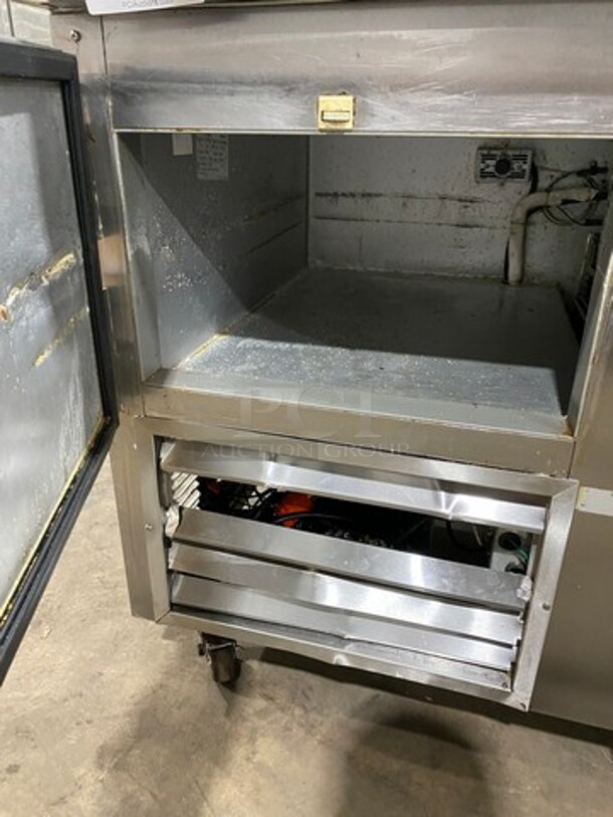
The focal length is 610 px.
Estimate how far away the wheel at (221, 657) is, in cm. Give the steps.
Endpoints: (219, 636), (219, 685)
Physical size: about 7.7 cm
Apparent size = 685 - 636 = 49 px
Depth = focal length * physical size / apparent size = 610 * 7.7 / 49 = 95.9 cm
